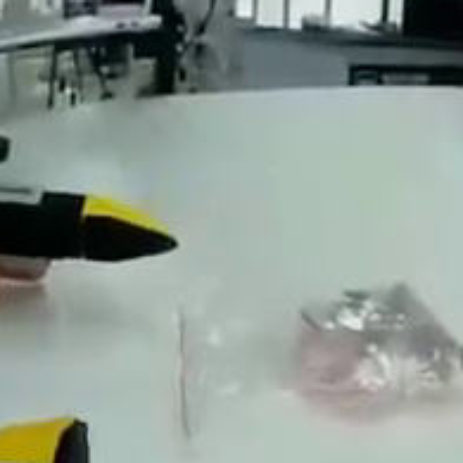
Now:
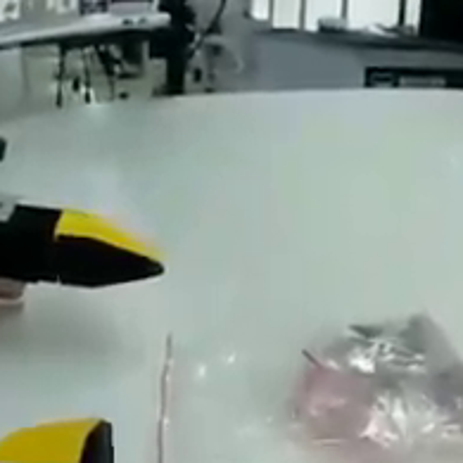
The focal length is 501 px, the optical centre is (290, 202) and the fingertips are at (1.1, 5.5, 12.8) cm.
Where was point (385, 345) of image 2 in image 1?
[371, 307]
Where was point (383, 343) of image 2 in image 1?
[370, 305]
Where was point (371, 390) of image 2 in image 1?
[360, 344]
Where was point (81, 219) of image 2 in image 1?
[104, 203]
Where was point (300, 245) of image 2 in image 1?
[293, 227]
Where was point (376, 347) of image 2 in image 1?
[364, 309]
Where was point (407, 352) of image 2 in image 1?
[390, 312]
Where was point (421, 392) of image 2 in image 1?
[403, 346]
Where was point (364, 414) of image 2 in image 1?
[354, 365]
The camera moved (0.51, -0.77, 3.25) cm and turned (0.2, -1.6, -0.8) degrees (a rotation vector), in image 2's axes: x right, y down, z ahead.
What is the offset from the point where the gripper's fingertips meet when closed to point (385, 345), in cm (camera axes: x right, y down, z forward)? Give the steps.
In image 1: (371, 307)
Lens distortion: too large to triangulate
Depth by eye ≈ 20.0 cm
Right of the camera ≈ 4.0 cm
Down from the camera ≈ 6.0 cm
From the fingertips = (right, down, depth) − fingertips = (4.0, 6.0, 20.0) − (1.1, 5.5, 12.8) = (2.9, 0.5, 7.2) cm
Would the fingertips close on that exact spot? no
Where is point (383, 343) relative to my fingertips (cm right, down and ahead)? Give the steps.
In image 1: (370, 305)
Lens distortion: too large to triangulate
Depth by eye ≈ 20.4 cm
Right of the camera ≈ 3.9 cm
Down from the camera ≈ 6.0 cm
From the fingertips = (right, down, depth) − fingertips = (3.9, 6.0, 20.4) − (1.1, 5.5, 12.8) = (2.8, 0.5, 7.6) cm
Would the fingertips close on that exact spot? no
